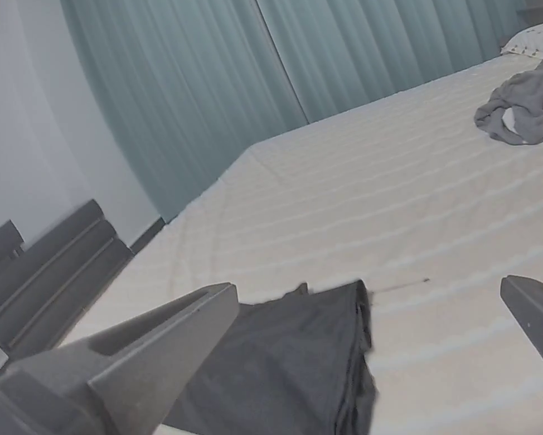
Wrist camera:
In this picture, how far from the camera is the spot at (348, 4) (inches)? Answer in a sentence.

In this image, the depth of the spot at (348, 4) is roughly 51.8in.

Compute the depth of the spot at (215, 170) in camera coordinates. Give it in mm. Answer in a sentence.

The range from the camera to the spot at (215, 170) is 2259mm.

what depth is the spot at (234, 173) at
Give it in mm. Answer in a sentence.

In camera coordinates, the spot at (234, 173) has a depth of 1336mm.

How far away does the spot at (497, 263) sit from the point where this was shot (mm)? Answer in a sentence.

The distance from the camera to the spot at (497, 263) is 304mm.

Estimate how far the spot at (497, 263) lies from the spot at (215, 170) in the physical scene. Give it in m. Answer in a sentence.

As the crow flies, the spot at (215, 170) to the spot at (497, 263) is 2.123m.

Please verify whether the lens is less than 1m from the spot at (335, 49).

no

